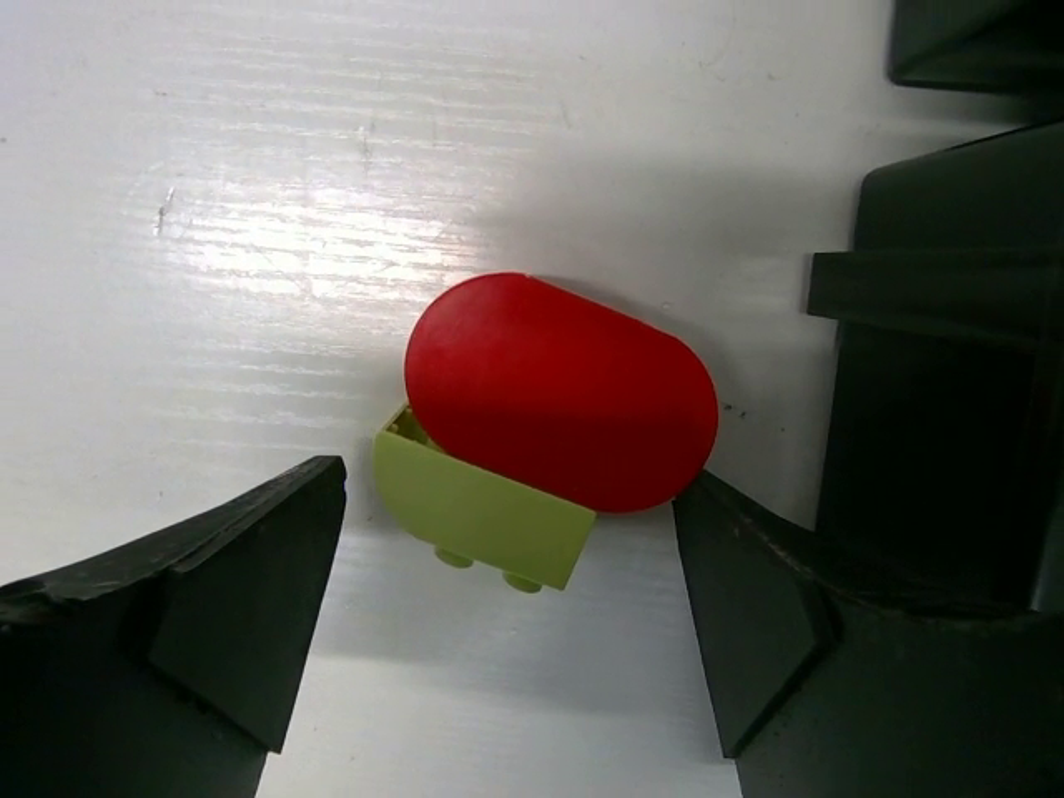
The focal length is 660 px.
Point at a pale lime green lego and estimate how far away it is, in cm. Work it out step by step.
Location: (482, 516)
Endpoints: (373, 454), (572, 567)
Span in pixels = √((572 - 373)² + (567 - 454)²) = 229 px
Real span ≈ 4.7 cm
Distance from the camera = focal length × real span / span in pixels = 660 × 4.7 / 229 = 13.5 cm
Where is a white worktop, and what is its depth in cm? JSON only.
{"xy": [250, 200], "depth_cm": 15.0}
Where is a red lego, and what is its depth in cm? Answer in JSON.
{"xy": [562, 416], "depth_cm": 12.7}
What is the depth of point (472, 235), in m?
0.152
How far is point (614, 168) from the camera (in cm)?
14.9
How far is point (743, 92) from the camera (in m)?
0.146
